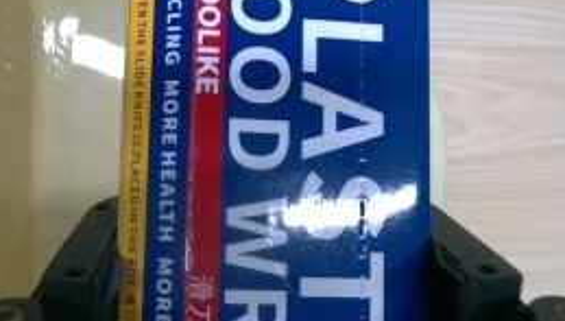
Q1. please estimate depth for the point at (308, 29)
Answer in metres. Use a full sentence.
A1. The depth of the point at (308, 29) is 0.091 m.

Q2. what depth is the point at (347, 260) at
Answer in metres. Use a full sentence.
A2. The range from the camera to the point at (347, 260) is 0.086 m.

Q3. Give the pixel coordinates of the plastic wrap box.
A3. (284, 199)

